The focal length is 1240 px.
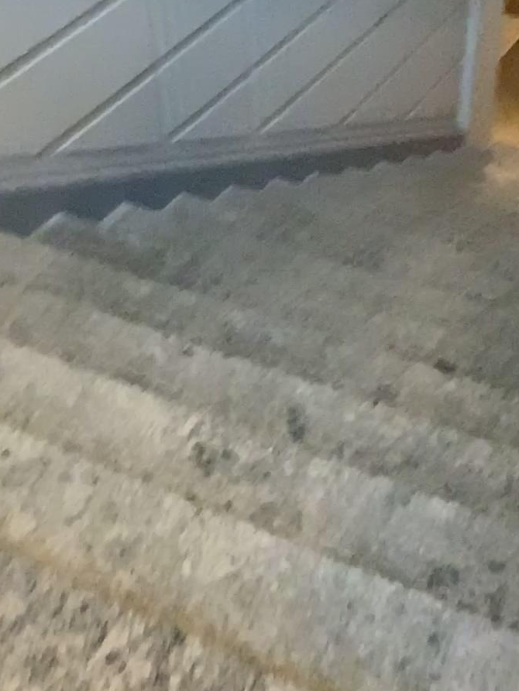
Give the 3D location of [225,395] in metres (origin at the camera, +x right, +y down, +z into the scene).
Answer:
(-0.07, 0.11, 2.64)

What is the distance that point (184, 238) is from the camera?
154 inches

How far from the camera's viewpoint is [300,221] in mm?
4430

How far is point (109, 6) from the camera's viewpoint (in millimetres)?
3899

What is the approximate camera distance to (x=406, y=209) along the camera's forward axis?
5.00m

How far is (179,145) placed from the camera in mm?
4465

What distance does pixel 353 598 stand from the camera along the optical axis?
73.3 inches

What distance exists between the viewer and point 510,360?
3.26 m

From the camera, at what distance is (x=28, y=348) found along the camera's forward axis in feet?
8.80

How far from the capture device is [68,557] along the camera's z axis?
175 centimetres

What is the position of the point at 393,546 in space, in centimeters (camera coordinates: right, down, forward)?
(23, 34, 208)
